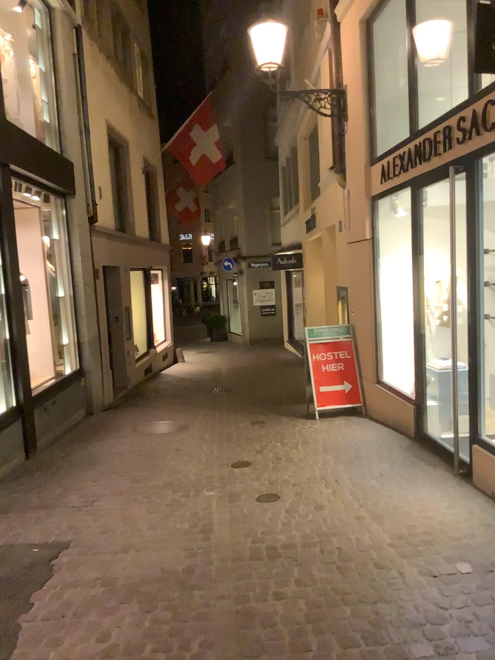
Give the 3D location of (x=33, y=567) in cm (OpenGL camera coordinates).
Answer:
(-126, -144, -323)

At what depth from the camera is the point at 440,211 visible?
4352 mm

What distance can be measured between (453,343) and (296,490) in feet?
5.56

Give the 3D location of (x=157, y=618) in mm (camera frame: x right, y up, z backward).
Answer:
(-439, -1459, -2701)

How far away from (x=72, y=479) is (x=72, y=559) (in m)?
1.63

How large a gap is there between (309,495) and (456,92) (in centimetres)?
332

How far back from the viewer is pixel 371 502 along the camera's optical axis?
3.98 metres

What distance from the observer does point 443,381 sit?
176 inches

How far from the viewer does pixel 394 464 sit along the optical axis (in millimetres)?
4703

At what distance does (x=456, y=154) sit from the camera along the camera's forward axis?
422 cm

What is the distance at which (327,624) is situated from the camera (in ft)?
8.46

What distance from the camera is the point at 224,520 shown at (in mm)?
3844

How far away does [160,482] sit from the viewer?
474 cm

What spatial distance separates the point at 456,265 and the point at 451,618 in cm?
252

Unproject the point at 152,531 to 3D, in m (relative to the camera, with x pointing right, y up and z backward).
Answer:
(-0.64, -1.41, -3.71)

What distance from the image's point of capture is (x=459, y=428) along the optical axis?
4273 millimetres

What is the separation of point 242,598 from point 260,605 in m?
0.12
